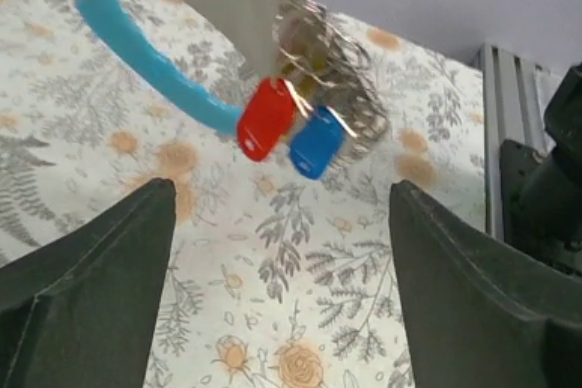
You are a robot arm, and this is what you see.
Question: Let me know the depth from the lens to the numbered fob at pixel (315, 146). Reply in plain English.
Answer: Maybe 24.6 cm.

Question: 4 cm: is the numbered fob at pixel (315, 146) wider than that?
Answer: no

